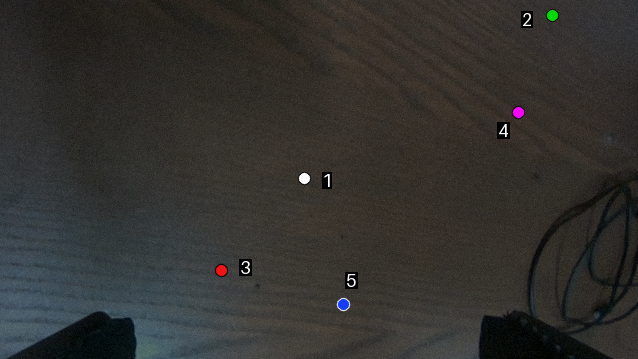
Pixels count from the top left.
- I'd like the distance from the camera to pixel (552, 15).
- 393 mm
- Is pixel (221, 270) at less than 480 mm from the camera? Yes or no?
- yes
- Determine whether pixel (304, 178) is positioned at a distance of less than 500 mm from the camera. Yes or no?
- yes
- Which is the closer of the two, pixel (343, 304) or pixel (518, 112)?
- pixel (343, 304)
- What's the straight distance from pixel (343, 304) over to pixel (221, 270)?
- 101 mm
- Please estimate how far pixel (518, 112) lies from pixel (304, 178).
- 237 mm
